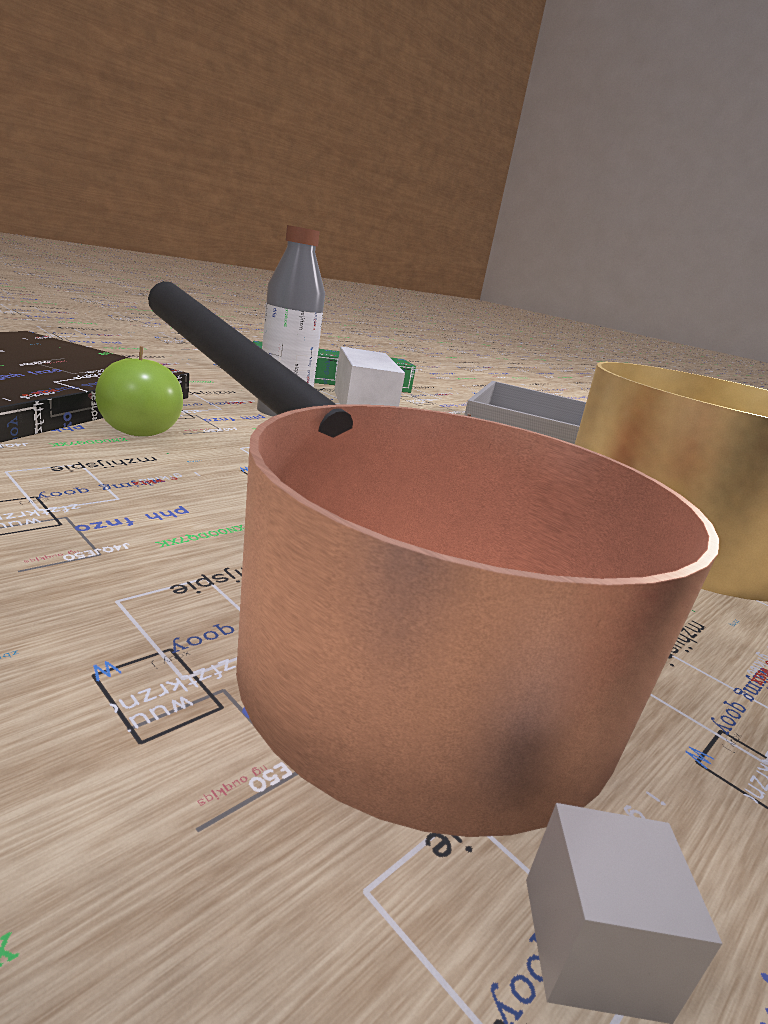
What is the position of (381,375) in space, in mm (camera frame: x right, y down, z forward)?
(-3, -144, 627)

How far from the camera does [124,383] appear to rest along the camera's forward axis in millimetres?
436

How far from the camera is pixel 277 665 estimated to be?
7.59 inches

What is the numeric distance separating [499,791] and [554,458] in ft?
0.540

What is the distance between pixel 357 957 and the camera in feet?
0.493

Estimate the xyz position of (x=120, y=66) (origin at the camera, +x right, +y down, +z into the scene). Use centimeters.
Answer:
(-104.6, -176.9, 236.5)

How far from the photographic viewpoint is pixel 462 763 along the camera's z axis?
175 millimetres

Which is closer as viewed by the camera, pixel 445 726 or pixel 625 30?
pixel 445 726

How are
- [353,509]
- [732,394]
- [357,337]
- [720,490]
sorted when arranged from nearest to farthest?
[353,509] → [720,490] → [732,394] → [357,337]

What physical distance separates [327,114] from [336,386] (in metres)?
2.996

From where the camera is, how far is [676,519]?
233 mm

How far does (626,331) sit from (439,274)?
128.3 centimetres

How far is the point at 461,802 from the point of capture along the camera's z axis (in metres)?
0.181

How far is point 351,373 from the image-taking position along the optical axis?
62.1 cm

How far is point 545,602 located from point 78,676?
6.89 inches

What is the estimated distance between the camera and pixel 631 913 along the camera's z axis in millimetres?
139

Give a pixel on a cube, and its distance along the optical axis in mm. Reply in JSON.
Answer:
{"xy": [617, 915], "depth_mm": 138}

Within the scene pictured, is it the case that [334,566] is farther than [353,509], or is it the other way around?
[353,509]

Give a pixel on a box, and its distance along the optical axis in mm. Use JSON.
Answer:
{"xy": [368, 378], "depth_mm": 626}
